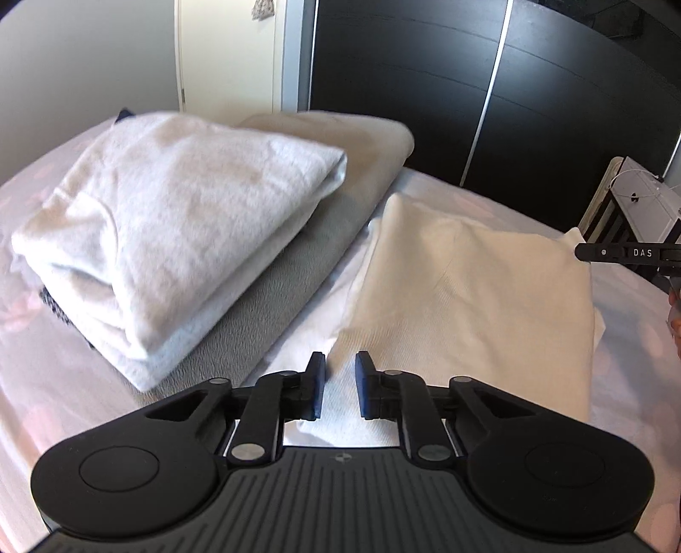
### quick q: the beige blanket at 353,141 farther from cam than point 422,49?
No.

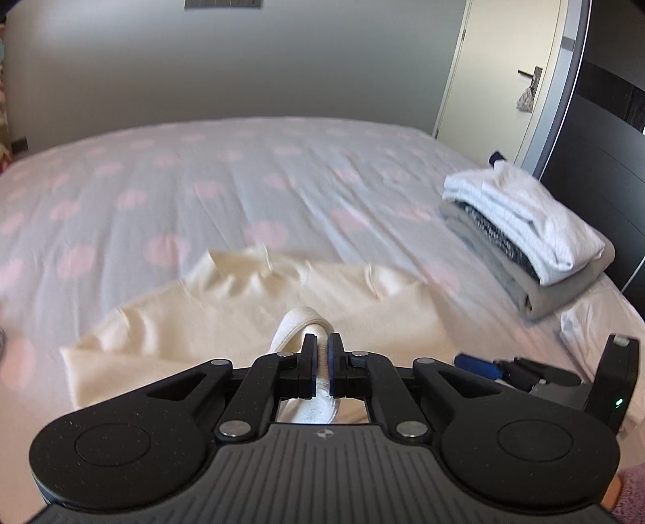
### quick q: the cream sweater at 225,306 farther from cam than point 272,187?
No.

